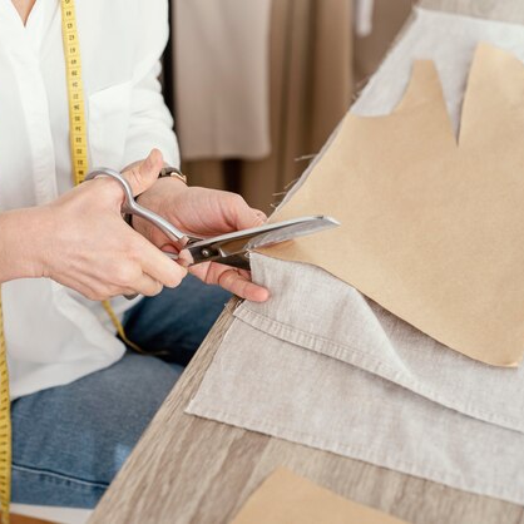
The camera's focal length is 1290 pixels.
The range from the camera to the scissors at pixel (x=221, y=243) is 45 inches.
Taking depth into account, pixel (x=4, y=149) and the scissors at pixel (x=221, y=243) are 10 inches apart.
Pixel (x=4, y=149) sits 50 inches from the camera.
Pixel (x=336, y=193) appears at a camera distance of 48 inches.
From pixel (x=336, y=193) to pixel (x=406, y=400) it is 10 inches.
Seen from the camera, pixel (x=406, y=400) lies at a depth of 41 inches.
The distance from the camera to pixel (x=62, y=218) is 45 inches.
